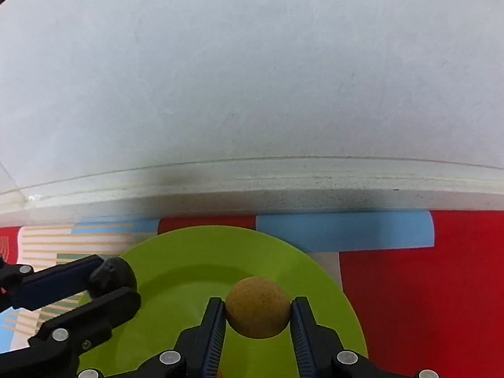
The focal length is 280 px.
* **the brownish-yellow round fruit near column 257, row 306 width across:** 3 cm.
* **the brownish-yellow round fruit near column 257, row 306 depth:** 11 cm.
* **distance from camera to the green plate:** 21 cm.
